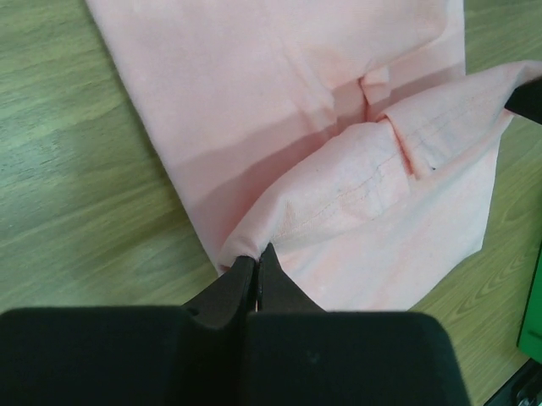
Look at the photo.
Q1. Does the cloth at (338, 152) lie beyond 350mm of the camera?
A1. No

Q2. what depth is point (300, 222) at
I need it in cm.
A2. About 15.8cm

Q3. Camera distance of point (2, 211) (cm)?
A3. About 14.3cm

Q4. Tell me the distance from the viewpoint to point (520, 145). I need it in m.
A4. About 0.315m

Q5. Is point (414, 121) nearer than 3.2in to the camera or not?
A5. No

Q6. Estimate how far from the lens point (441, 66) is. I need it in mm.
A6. About 235mm

